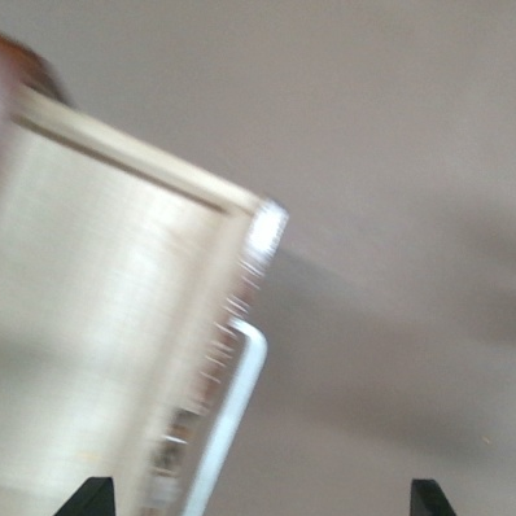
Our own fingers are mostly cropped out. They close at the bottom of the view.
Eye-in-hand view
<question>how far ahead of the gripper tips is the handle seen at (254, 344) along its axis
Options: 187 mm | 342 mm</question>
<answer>342 mm</answer>
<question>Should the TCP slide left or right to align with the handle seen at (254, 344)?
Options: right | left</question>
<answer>left</answer>
